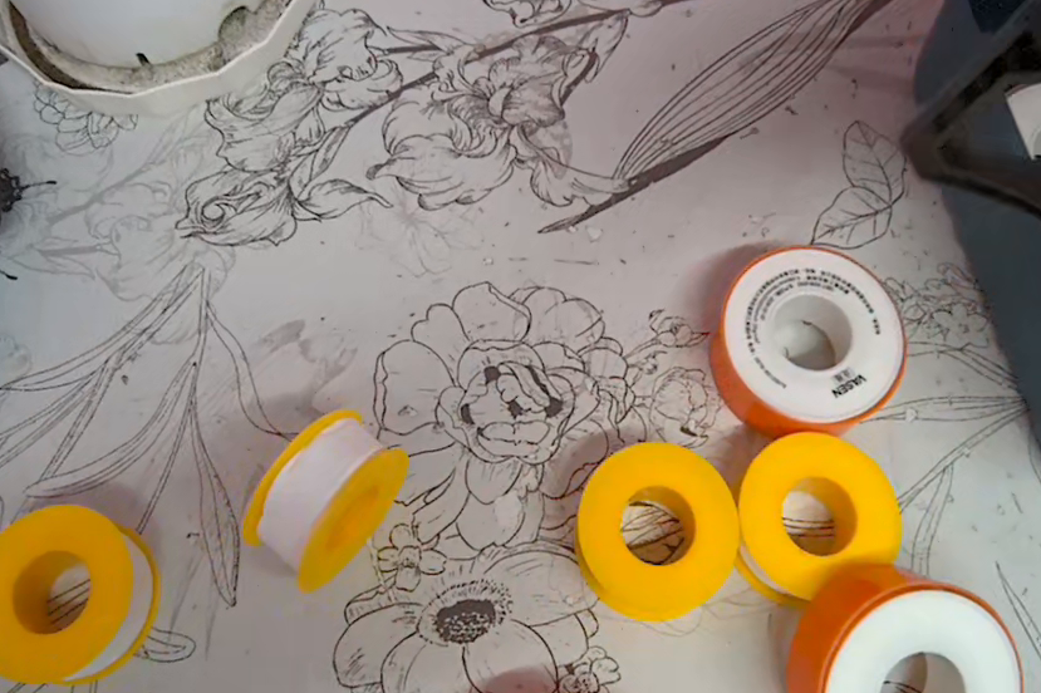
Question: If I poke the right side of the printed roll at (809, 345), as seen in the image, does it move closer to the flat-lying sealing tape roll at (63, 539)?
Answer: yes

Question: If the photo were rotated 90 degrees clockwise, which would be further left: the flat-lying sealing tape roll at (63, 539) or the printed roll at (809, 345)?
Answer: the flat-lying sealing tape roll

Question: Reading the objects left to right like words in a sentence, does the printed roll at (809, 345) come before or after the flat-lying sealing tape roll at (63, 539)?
Answer: after

Question: Trimming the picture strip by strip from its top, does the flat-lying sealing tape roll at (63, 539) survive longer than the printed roll at (809, 345)?
Answer: yes

